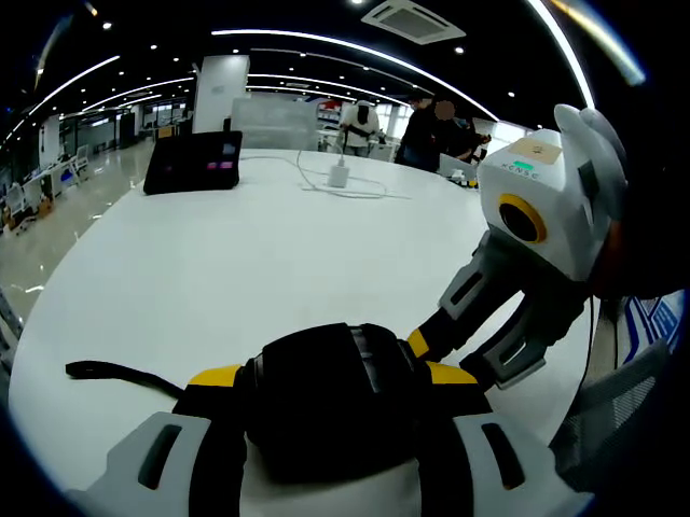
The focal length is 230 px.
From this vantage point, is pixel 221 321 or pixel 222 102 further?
pixel 222 102

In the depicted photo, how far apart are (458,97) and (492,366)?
6.353m

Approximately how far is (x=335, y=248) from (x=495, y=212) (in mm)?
231

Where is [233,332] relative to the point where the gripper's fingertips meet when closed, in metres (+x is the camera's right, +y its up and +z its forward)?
(-0.093, -0.001, 0.057)

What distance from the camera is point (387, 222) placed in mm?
430

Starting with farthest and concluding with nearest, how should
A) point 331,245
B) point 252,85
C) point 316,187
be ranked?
1. point 252,85
2. point 316,187
3. point 331,245

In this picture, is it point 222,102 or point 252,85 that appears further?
point 252,85

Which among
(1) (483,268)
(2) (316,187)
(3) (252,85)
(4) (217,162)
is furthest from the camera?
(3) (252,85)

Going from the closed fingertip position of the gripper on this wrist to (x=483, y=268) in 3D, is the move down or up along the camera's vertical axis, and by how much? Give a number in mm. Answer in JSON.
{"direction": "up", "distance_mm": 54}

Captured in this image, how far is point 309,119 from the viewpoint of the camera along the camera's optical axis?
1.049 m

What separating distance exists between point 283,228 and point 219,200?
0.170 metres

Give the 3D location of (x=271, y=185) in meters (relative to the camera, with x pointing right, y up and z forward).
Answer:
(-0.159, 0.177, 0.493)

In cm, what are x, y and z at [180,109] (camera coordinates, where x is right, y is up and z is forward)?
(-385.1, 370.5, 356.6)

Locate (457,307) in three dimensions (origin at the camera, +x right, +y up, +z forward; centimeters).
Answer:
(7.6, -2.9, 13.1)

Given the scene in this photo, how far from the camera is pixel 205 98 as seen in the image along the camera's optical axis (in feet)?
11.410

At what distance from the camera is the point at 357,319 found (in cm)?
21.4

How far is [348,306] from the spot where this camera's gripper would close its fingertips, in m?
0.112

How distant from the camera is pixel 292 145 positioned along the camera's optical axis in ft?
3.581

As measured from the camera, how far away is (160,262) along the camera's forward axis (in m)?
0.216

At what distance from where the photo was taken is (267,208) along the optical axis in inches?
15.16

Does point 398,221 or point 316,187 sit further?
point 316,187

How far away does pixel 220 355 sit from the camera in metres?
0.150

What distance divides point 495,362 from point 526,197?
0.088m

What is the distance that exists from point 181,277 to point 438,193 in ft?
2.778

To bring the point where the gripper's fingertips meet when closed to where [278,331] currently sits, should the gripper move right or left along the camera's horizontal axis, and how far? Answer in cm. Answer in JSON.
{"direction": "left", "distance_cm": 5.6}

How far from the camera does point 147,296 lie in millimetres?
171

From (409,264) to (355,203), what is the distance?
0.226 metres
